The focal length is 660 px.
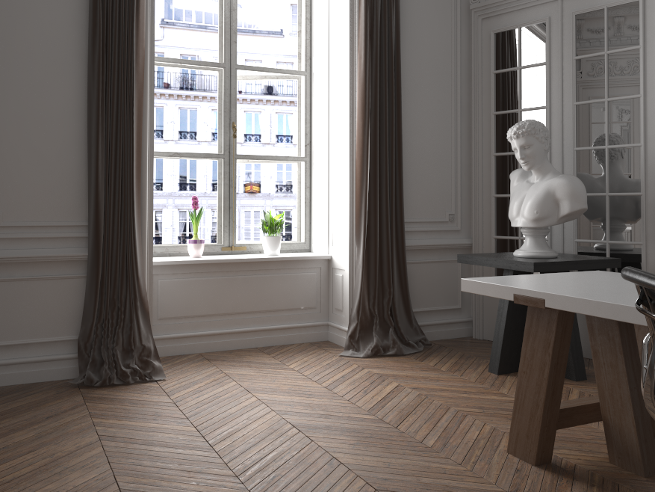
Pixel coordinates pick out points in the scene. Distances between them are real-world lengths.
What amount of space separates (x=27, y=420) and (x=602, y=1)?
4484 mm

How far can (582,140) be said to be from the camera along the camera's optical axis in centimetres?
474

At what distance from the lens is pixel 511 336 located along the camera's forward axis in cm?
438

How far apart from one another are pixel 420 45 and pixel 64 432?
3808 mm

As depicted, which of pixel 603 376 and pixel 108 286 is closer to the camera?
pixel 603 376

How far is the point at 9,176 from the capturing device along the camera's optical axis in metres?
4.02

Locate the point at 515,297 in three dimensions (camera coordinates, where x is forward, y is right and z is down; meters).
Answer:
(2.79, 0.79, 0.21)

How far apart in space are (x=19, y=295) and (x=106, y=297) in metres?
0.51

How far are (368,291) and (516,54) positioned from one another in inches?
86.1

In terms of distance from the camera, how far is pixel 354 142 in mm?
5023

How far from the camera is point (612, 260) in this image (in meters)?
4.29

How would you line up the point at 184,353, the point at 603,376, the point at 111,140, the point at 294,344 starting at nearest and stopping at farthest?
the point at 603,376 < the point at 111,140 < the point at 184,353 < the point at 294,344

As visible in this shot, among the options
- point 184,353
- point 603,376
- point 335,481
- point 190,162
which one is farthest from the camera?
point 190,162

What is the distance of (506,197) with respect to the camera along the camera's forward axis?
17.2ft

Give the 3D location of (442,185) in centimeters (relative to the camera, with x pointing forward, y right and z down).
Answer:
(543, 95, -50)

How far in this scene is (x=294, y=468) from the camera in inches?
111

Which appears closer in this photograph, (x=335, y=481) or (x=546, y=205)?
(x=335, y=481)

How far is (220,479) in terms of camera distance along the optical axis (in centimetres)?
271

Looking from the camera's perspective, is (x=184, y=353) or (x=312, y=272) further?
(x=312, y=272)

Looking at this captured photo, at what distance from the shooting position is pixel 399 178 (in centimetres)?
509

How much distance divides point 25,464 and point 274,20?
6.65 m

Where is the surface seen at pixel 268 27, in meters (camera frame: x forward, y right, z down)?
(8.27, -0.76, -2.80)

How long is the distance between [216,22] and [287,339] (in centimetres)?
464
